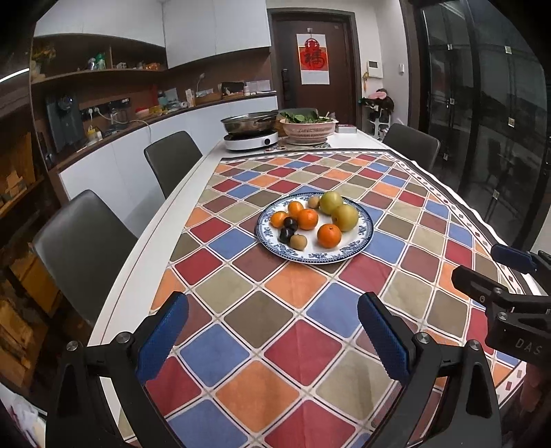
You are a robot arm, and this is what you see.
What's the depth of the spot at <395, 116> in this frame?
170.6 centimetres
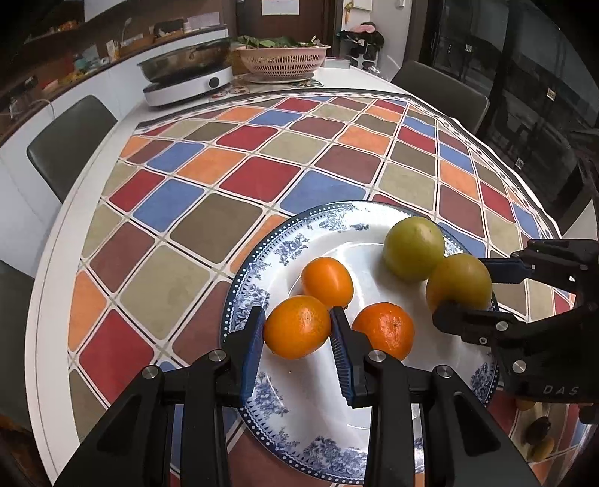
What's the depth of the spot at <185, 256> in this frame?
18.1 centimetres
